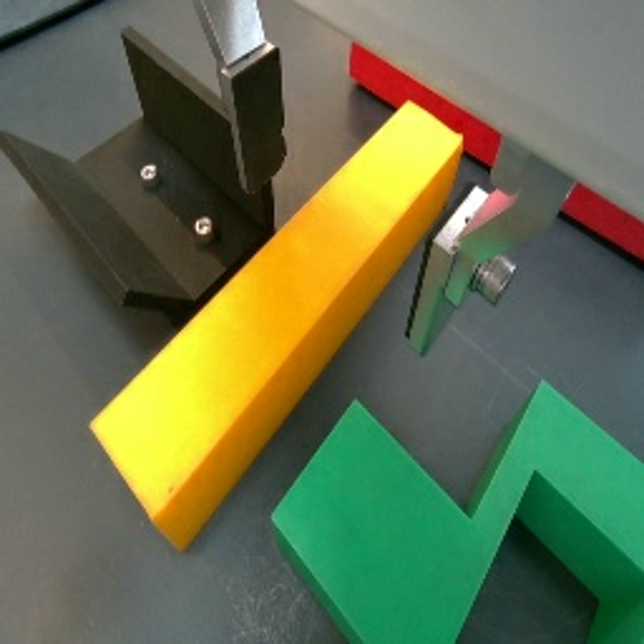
> Tell me: pixel x=215, y=46 or pixel x=293, y=36, which is nearer the camera?
a) pixel x=293, y=36
b) pixel x=215, y=46
b)
> So how far away from us is pixel x=192, y=26 in this picture?
a) 5.2 centimeters
b) 9.6 centimeters
c) 17.7 centimeters
d) 32.8 centimeters
d)
> Which is farther from the spot the photo was taken from, pixel x=194, y=129 or pixel x=197, y=537?
a) pixel x=194, y=129
b) pixel x=197, y=537
a)
